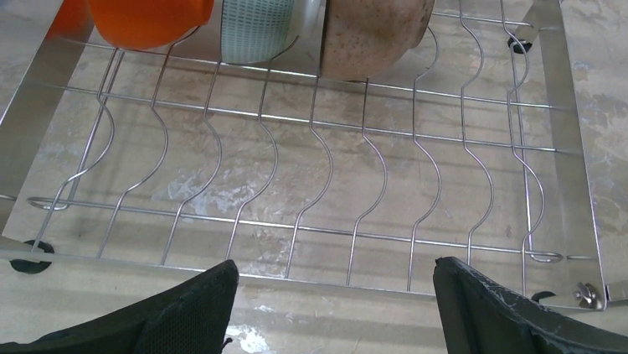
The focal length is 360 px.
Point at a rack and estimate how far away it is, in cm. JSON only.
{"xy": [309, 176], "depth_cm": 29.8}
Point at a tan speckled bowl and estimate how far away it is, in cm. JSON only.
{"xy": [376, 28], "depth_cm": 20.8}
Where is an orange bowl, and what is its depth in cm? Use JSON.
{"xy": [139, 24], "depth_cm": 23.5}
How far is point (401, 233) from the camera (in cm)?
28.9
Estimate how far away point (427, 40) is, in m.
0.359
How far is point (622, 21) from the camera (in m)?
0.395
